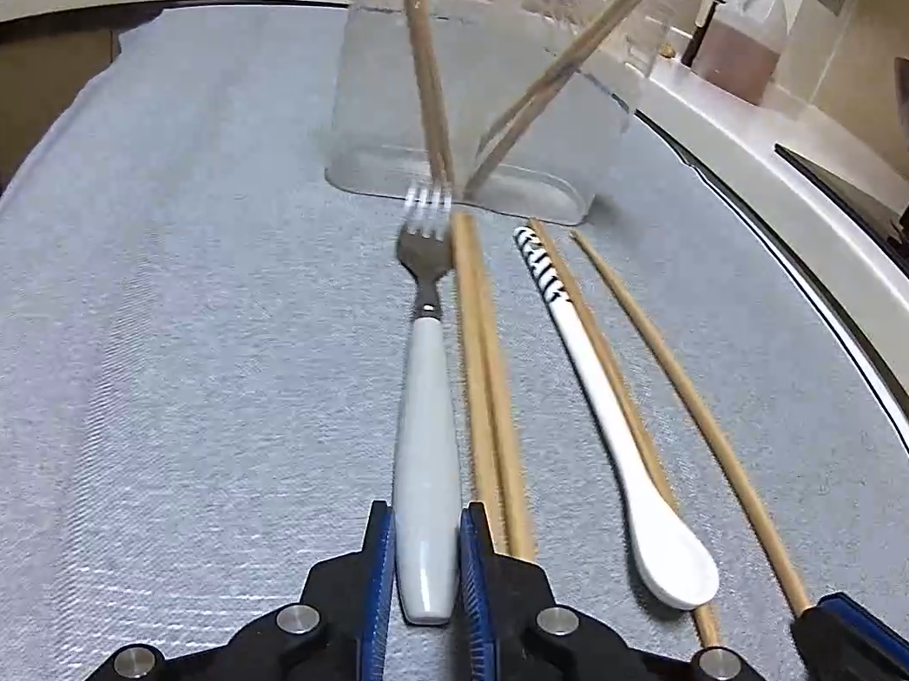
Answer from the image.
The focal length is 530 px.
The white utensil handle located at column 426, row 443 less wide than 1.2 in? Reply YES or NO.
YES.
